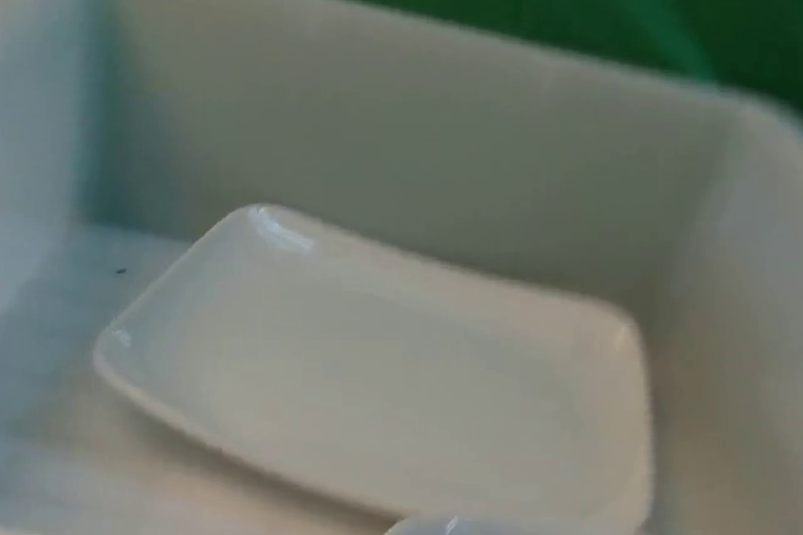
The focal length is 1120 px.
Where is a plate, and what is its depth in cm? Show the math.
Pixel: (416, 384)
Edges: (135, 301), (651, 454)
Apparent size = √((651 − 135)² + (454 − 301)²) = 538 px
Actual size ≈ 23.6 cm
Depth = focal length × actual size / apparent size = 1120 × 23.6 / 538 = 49.1 cm
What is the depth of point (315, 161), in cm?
60.1
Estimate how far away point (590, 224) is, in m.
0.619
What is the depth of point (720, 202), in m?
0.600
